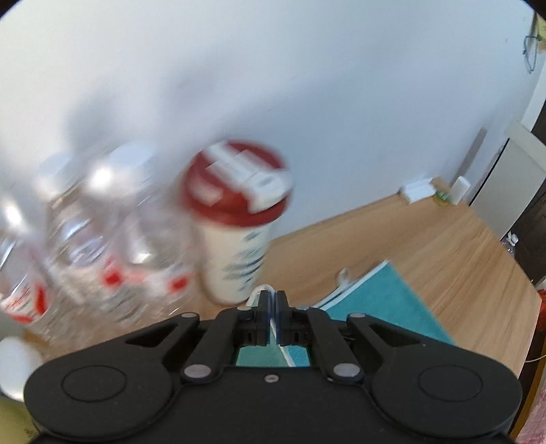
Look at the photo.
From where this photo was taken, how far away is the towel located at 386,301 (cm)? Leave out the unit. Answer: 33.4
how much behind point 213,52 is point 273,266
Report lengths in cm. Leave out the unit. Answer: 20.7
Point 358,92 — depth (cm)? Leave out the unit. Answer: 25.2
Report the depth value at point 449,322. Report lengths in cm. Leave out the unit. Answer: 31.3
